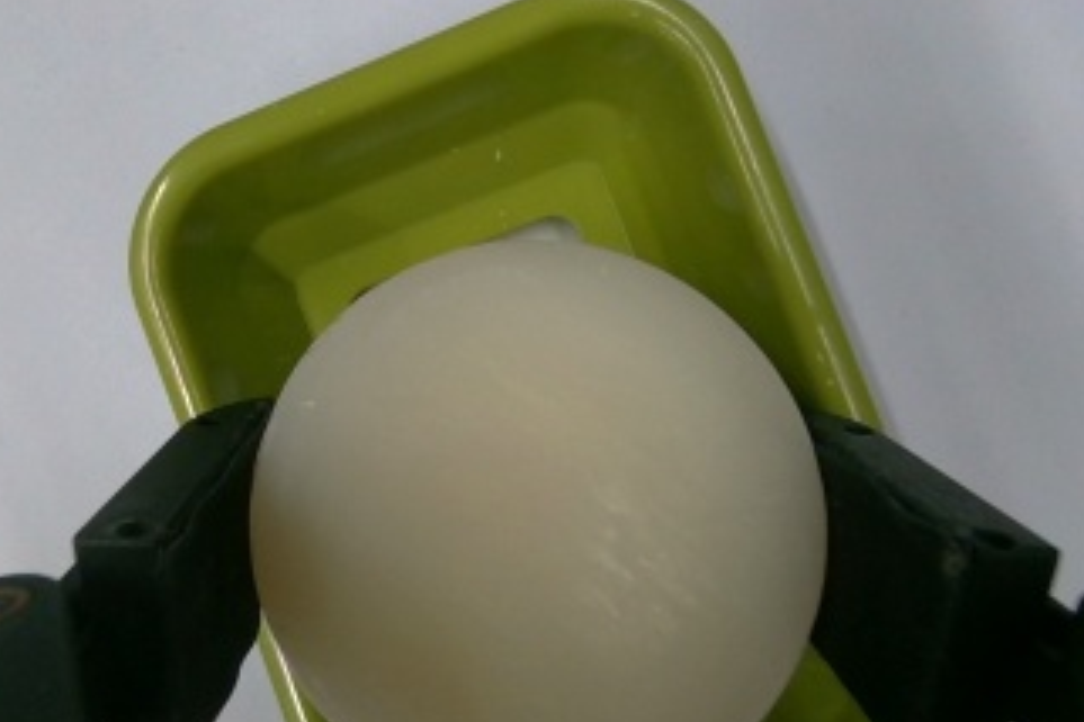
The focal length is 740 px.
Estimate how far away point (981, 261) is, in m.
0.126
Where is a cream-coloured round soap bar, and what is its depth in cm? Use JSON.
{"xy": [542, 531], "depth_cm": 7.1}
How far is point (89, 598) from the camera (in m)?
0.065
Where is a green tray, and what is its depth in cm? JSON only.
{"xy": [562, 119], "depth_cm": 12.0}
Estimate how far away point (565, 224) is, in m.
0.128
